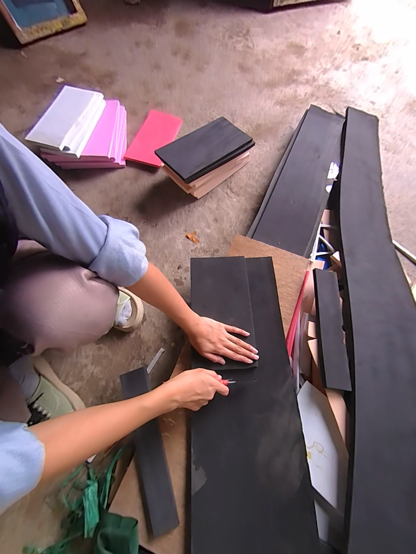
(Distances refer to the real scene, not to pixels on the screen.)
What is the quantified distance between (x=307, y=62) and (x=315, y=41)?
0.799 feet

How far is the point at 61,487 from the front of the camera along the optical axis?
43.8 cm

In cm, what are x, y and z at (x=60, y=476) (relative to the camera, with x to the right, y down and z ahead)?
(-33.0, 44.7, 44.7)

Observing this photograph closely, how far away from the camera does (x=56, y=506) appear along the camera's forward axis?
1.403 ft

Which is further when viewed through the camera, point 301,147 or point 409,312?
point 301,147

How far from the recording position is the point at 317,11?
4.190ft

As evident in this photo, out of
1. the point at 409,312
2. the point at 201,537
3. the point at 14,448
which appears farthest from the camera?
the point at 409,312

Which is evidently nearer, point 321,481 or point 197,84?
point 321,481

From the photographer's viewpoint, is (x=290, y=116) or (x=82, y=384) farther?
(x=290, y=116)

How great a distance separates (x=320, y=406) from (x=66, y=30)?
1.936m

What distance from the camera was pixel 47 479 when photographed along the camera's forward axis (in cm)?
44.7

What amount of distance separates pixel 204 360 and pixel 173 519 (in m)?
0.283

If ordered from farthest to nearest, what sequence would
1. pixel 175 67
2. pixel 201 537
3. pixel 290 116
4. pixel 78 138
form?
pixel 175 67
pixel 290 116
pixel 78 138
pixel 201 537

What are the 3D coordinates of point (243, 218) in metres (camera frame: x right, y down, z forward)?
(0.125, -0.206, 0.700)

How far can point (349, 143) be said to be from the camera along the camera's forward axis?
756 mm

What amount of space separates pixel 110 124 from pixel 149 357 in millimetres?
853

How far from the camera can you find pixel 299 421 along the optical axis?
1.385ft

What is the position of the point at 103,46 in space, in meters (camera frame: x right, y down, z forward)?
(-0.535, -1.180, 1.023)

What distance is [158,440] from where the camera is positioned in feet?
1.402

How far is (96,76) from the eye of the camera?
3.055 ft

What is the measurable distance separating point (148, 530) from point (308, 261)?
68.8 centimetres

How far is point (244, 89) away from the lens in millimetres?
952

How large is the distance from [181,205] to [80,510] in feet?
2.658
